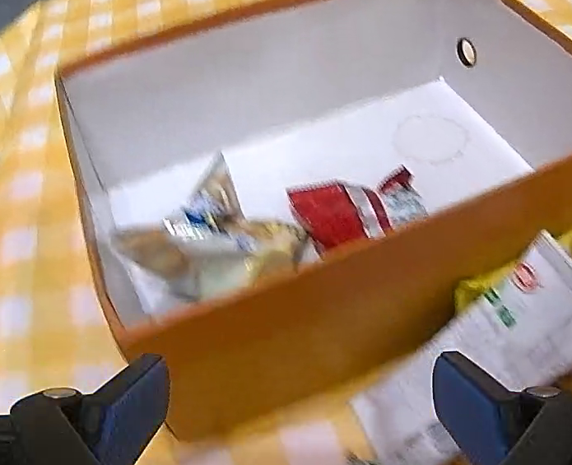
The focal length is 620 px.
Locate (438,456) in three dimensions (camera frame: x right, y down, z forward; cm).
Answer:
(7.1, 10.5, 27.0)

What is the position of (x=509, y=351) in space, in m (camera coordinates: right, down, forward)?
(0.102, 0.055, 0.266)

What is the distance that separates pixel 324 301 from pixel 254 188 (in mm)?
188

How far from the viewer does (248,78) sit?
424mm

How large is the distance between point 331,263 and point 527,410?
5.73 inches

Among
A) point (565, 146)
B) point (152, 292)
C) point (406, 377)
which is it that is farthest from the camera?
point (565, 146)

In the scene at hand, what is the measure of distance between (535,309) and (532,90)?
7.47 inches

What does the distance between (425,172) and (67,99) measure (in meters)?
0.251

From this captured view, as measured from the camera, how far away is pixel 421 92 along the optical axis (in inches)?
19.17

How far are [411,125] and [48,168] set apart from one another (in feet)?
0.950

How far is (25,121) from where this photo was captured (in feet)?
1.690

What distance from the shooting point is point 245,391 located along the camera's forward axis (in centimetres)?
29.1

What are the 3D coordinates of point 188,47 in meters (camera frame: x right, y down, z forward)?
(-0.064, -0.121, 0.387)

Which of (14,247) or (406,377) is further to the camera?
(14,247)

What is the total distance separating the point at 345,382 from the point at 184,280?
10.5 centimetres

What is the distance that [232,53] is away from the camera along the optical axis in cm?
40.3

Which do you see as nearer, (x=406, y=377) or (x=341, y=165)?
(x=406, y=377)

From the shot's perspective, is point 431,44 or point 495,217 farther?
point 431,44

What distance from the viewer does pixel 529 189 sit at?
26.7cm

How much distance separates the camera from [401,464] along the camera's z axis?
0.933ft

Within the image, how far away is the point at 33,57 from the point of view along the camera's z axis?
595 millimetres

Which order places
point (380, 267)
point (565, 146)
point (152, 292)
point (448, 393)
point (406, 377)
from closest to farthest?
point (448, 393) → point (380, 267) → point (406, 377) → point (152, 292) → point (565, 146)

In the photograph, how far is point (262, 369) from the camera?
28.2 cm
